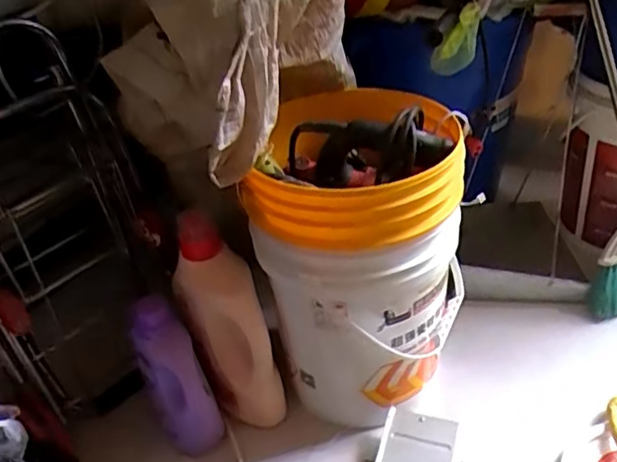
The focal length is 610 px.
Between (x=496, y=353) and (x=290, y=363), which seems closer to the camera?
(x=290, y=363)

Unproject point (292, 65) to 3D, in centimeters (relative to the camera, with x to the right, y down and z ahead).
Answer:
(-2.2, -22.1, 81.1)

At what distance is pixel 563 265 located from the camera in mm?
1287

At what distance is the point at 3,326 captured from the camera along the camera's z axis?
2.866 ft

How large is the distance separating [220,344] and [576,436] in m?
0.561

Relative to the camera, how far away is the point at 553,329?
3.597 feet

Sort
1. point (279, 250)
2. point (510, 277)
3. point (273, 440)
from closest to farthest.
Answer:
point (279, 250), point (273, 440), point (510, 277)

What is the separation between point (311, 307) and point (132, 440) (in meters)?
0.448

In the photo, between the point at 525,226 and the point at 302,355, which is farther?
the point at 525,226

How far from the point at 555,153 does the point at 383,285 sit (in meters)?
0.645

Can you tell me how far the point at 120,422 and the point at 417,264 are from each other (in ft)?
1.995

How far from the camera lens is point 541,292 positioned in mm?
1156

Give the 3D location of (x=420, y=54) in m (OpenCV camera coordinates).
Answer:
(0.180, -0.285, 0.976)

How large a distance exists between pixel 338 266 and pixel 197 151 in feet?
0.867

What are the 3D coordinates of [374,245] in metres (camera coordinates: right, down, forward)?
(0.080, 0.018, 0.744)

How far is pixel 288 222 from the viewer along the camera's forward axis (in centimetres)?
75.8

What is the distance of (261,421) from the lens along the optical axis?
1014mm

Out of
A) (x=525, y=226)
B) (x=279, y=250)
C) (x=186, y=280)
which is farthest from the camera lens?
(x=525, y=226)

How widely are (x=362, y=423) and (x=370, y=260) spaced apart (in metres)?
0.352

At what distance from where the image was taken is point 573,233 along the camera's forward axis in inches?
49.47

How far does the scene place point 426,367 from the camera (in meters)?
0.991

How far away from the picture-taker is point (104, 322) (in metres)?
0.968
